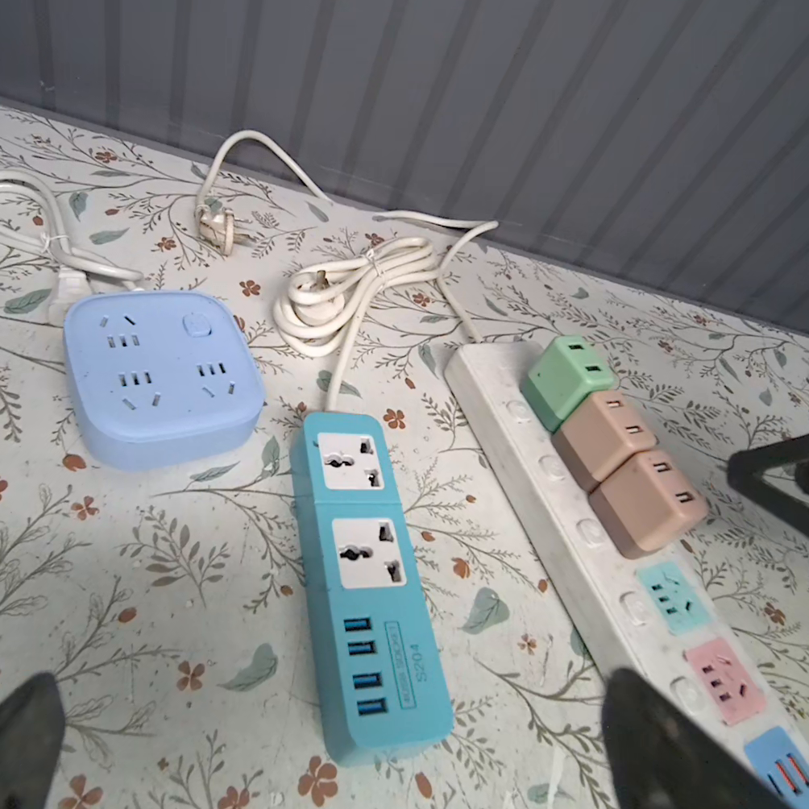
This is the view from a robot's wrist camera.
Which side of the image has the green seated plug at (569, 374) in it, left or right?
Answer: right
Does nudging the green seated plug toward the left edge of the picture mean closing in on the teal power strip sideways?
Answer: yes
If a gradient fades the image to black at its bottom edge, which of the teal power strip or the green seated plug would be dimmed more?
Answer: the teal power strip
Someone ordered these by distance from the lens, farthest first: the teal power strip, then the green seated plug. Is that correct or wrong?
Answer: wrong
